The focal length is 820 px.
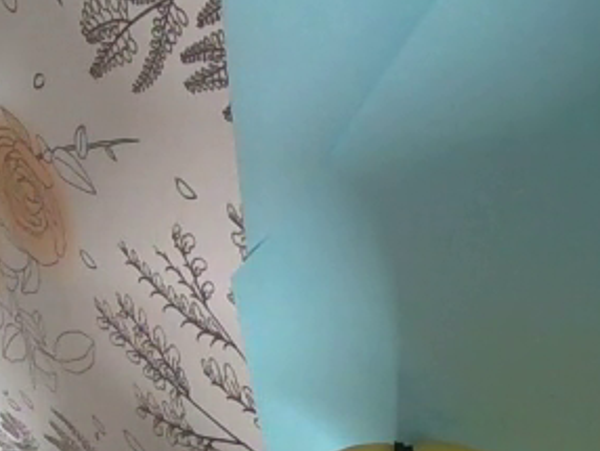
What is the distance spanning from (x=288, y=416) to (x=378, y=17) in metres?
0.058

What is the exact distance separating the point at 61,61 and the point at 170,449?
67mm

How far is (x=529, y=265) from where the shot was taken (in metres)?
0.072

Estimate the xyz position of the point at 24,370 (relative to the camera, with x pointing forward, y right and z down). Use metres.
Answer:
(0.185, -0.058, 0.030)

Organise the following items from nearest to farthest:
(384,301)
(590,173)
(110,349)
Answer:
(590,173)
(384,301)
(110,349)

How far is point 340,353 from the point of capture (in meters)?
0.098

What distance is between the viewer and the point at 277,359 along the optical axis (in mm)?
107

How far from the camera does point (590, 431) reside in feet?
0.242

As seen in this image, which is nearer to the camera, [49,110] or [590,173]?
[590,173]

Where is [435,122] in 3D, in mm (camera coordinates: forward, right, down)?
(73, 12, -9)

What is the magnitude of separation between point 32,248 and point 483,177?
0.350 ft

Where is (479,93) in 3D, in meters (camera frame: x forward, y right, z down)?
(0.068, 0.015, -0.011)

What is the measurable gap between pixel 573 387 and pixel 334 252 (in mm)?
30

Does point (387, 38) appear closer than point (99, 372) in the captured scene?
Yes

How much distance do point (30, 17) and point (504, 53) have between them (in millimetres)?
82

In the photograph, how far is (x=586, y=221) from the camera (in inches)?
2.57

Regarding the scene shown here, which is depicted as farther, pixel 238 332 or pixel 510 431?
pixel 238 332

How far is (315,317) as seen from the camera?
0.098 m

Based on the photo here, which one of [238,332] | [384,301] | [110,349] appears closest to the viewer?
[384,301]

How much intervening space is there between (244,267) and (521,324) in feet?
0.134

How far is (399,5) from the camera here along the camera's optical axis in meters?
0.071

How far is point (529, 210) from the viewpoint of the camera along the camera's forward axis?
0.227 ft

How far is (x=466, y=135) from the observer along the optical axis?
7.1 centimetres
